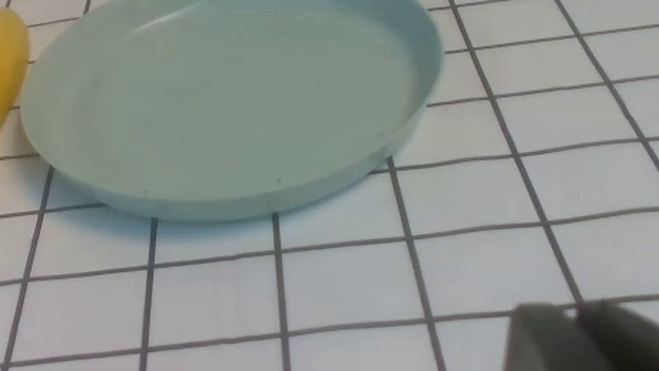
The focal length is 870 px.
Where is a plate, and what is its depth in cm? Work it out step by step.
Pixel: (227, 92)
Endpoints: (28, 133), (442, 50)
Size in the image = √((442 − 28)² + (133 − 50)²) = 422 px
True size ≈ 18.5 cm
Depth = focal length × true size ÷ size in the image = 870 × 18.5 ÷ 422 = 38.1 cm
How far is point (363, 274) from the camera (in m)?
0.31
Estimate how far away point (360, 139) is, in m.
0.36
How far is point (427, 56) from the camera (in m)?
0.39
